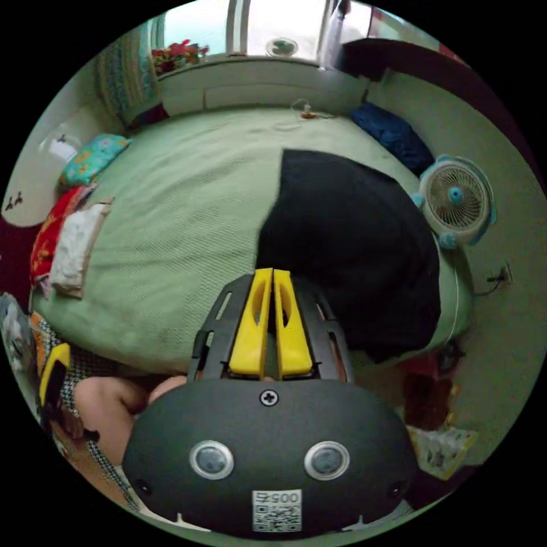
Q1. Pixel (172, 191) is further than pixel (169, 312) by how much?
A1. 0.112 meters

Q2. Could you check which is nearer to the camera, pixel (400, 163) or pixel (209, 199)?
A2. pixel (209, 199)

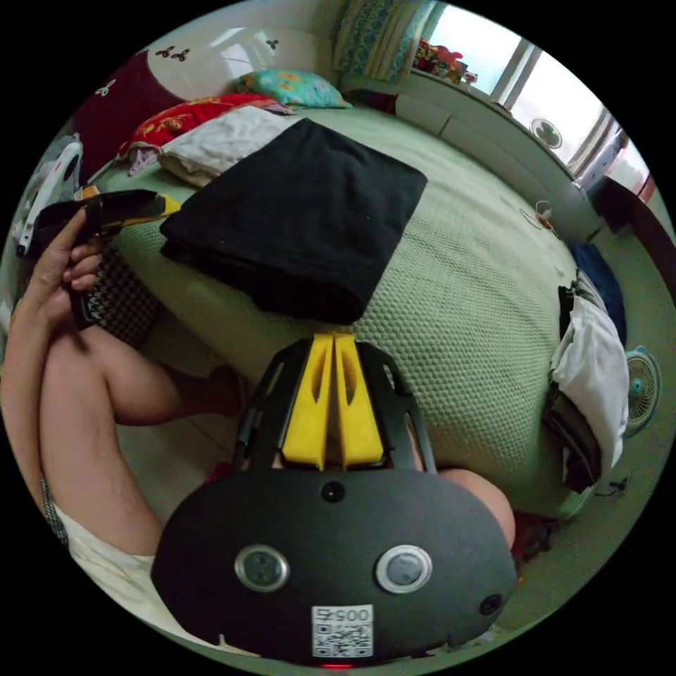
Q3. Pixel (491, 217) is further than pixel (337, 239) by how much?
A3. 0.137 meters

Q4. Could you check which is nearer to the camera, pixel (474, 201) or pixel (414, 189)?
A4. pixel (414, 189)

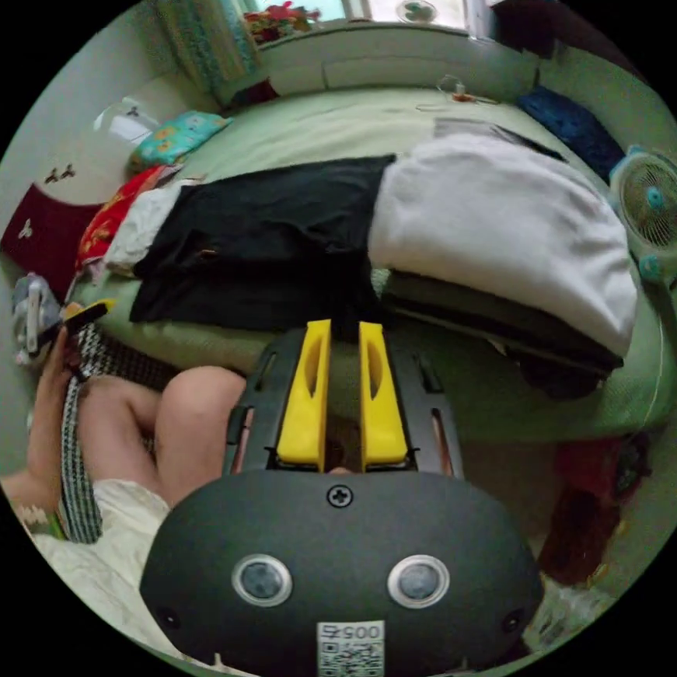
Q5. Pixel (326, 148) is further than pixel (280, 486) by how much?
A5. 0.398 meters

Q6. Could you check which is nearer to the camera, pixel (177, 249) or pixel (277, 248)?
A6. pixel (277, 248)

